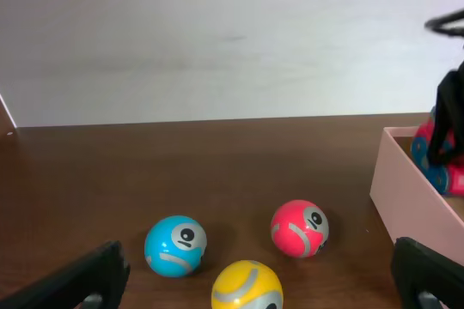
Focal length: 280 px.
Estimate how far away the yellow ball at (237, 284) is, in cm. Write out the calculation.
Physical size ≈ 5.3 cm
Edges: (213, 284), (280, 284)
Apparent size = 280 - 213 = 67 px
Distance = focal length * physical size / apparent size = 280 * 5.3 / 67 = 22.1 cm
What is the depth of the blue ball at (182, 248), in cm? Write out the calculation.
Physical size ≈ 5.4 cm
Edges: (147, 235), (201, 256)
Apparent size = sqrt((201 - 147)^2 + (256 - 235)^2) = 58 px
Distance = focal length * physical size / apparent size = 280 * 5.4 / 58 = 26.1 cm
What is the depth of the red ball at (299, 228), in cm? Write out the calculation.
Physical size ≈ 5.5 cm
Edges: (299, 200), (299, 257)
Apparent size = 257 - 200 = 57 px
Distance = focal length * physical size / apparent size = 280 * 5.5 / 57 = 27.0 cm
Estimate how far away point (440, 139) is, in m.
0.253
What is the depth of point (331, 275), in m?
0.280
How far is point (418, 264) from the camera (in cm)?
8.0
